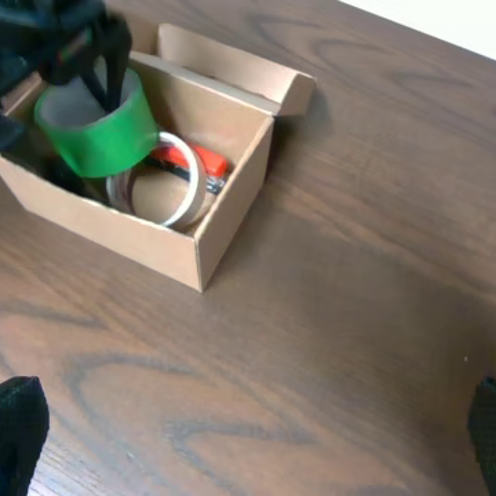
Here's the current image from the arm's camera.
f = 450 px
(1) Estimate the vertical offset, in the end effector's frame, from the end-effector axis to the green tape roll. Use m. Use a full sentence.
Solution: Measured in the wrist cam image, the green tape roll's vertical distance from the end effector's aim line is 0.002 m up.
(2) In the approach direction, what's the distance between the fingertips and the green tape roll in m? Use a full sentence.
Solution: The along-axis distance from the fingertips to the green tape roll works out to 0.267 m.
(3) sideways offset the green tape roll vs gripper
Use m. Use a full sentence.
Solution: Laterally, the green tape roll lies away from the gripper tips by 0.118 m left.
